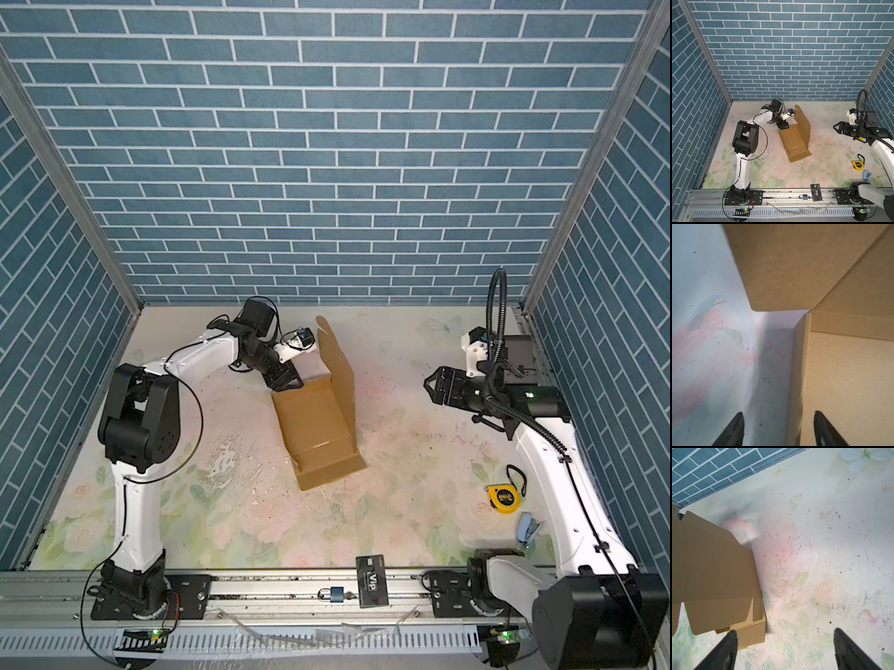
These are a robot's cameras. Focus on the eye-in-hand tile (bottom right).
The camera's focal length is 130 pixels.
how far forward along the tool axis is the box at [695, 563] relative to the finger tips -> Counting only the direction the gripper points, the box at [695, 563] is ahead of the jaw tips by 137 mm.
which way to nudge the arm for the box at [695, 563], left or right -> Relative to the gripper, the box at [695, 563] is on the left.
